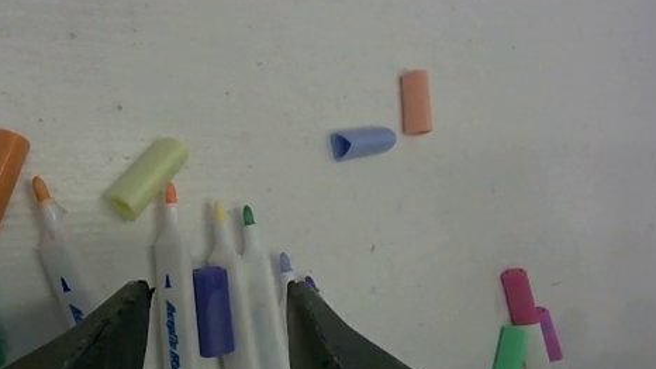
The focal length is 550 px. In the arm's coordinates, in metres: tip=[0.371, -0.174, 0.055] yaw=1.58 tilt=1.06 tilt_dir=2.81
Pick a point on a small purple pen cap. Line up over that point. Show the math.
Small purple pen cap: at (210, 280)
Spot straight below the gripper: (159, 287)
Offset right in the picture ≈ 0.017 m
Offset up in the picture ≈ 0.002 m
Picture right, in the arm's axes = (cos(yaw), sin(yaw)) = (cos(1.58), sin(1.58)) = (-0.009, 1.000)
Picture up, in the arm's axes = (-sin(yaw), cos(yaw)) = (-1.000, -0.009)
Move = offset right × picture right + offset up × picture up = 0.017 × (-0.009, 1.000) + 0.002 × (-1.000, -0.009) = (-0.002, 0.017) m
New position = tip + move = (0.371, -0.174) + (-0.002, 0.017) = (0.369, -0.157) m
Length of the move = √((-0.002)² + 0.017²) = 0.017 m
Lined up to begin with (within 0.02 m)? 0.017 < 0.02, so yes
